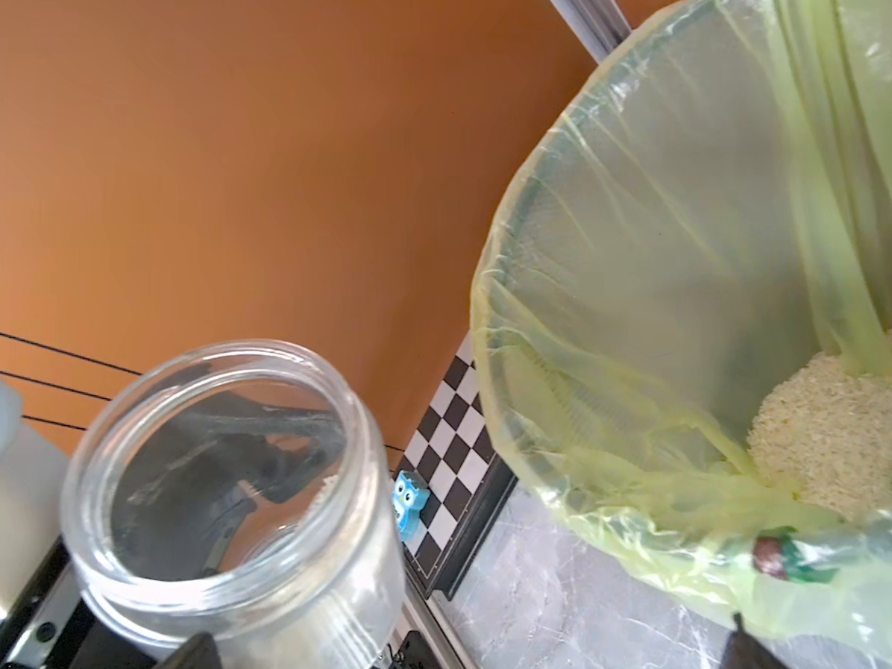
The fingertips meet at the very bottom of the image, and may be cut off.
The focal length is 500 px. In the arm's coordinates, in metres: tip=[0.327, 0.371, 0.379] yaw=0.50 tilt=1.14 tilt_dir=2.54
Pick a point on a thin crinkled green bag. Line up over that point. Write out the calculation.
Thin crinkled green bag: at (875, 121)
Going straight down, the gripper lands at: (863, 662)
Offset right in the picture ≈ 0.098 m
Offset up in the picture ≈ 0.197 m
Picture right, in the arm's axes = (cos(yaw), sin(yaw)) = (cos(0.50), sin(0.50)) = (0.878, 0.479)
Picture up, in the arm's axes = (-sin(yaw), cos(yaw)) = (-0.479, 0.878)
Move = offset right × picture right + offset up × picture up = 0.098 × (0.878, 0.479) + 0.197 × (-0.479, 0.878) = (-0.008, 0.220) m
New position = tip + move = (0.327, 0.371) + (-0.008, 0.220) = (0.319, 0.591) m
Distance to move = √((-0.008)² + 0.220²) = 0.220 m
Lined up to begin with (within 0.02 m)? 0.220 ≥ 0.02, so no
